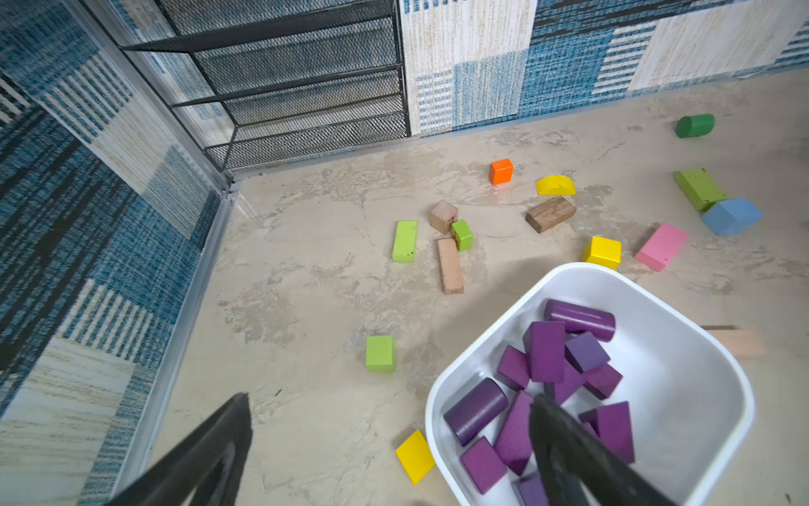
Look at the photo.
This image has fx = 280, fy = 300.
- In terms of the image's left and right, which way does the lime-green block at 380,353 go to reach the purple cube at 543,340?
- Right
- Using the wrist camera's axes, express the position of the purple bar at 484,403 relative to the purple cube at 543,340 as left/right, up/down and forward/back distances.
- Left: 57 mm, down: 55 mm and back: 2 mm
- With the gripper fingers opening to 20 mm, is the purple cube at 543,340 too wide to fit between them?
- Yes
